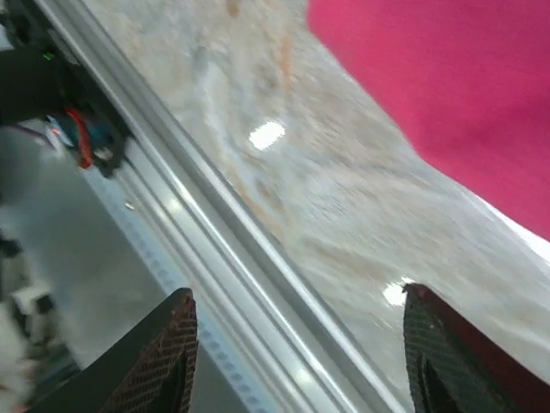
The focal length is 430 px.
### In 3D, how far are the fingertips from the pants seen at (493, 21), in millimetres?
Approx. 115 mm

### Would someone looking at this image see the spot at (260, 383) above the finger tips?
No

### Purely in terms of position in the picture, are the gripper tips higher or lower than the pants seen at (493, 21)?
Lower

